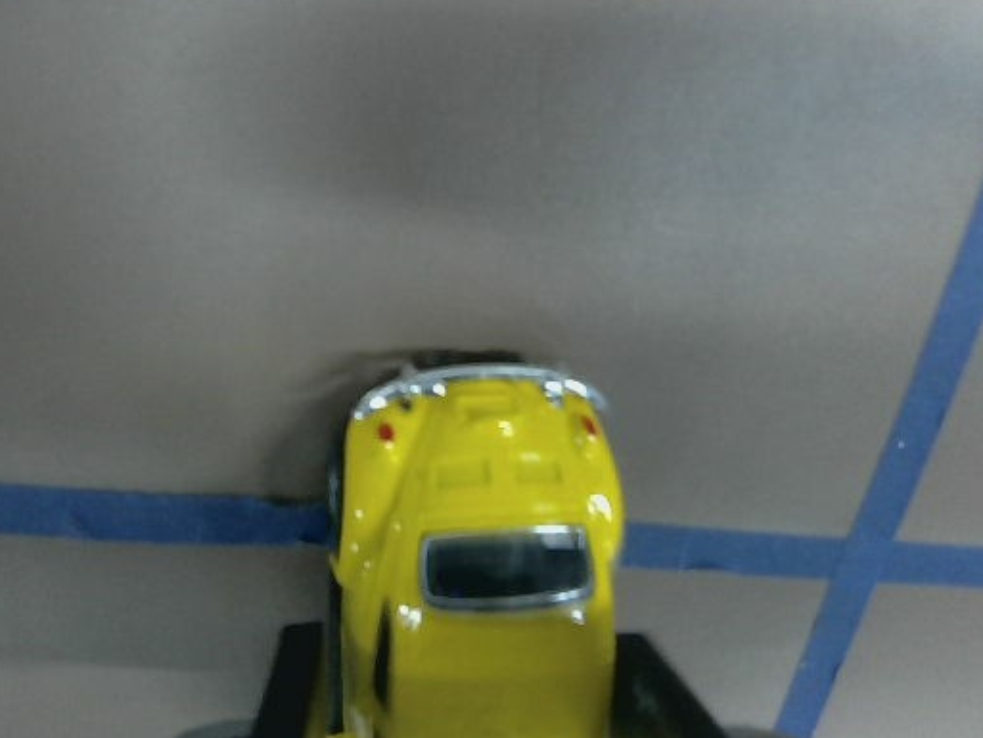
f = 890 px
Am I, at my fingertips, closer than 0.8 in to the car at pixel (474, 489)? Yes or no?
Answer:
No
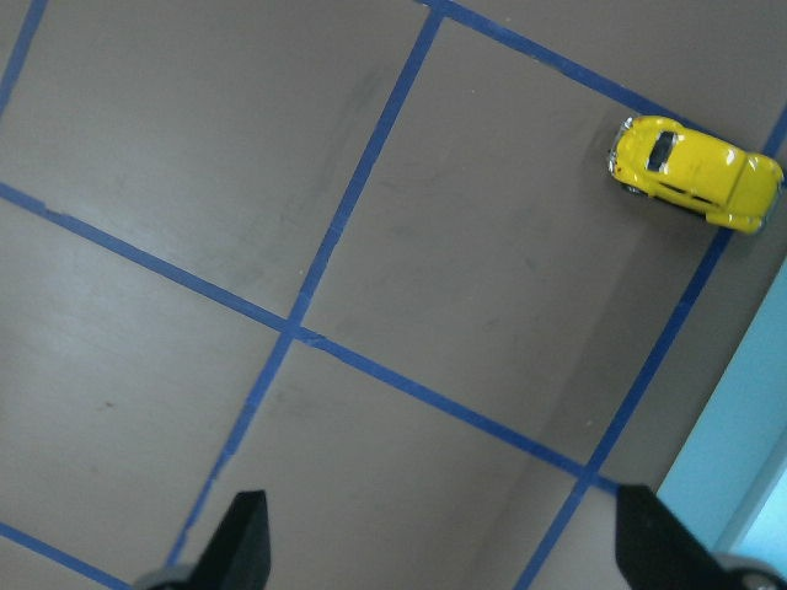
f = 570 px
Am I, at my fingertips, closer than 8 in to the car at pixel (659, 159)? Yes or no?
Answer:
No
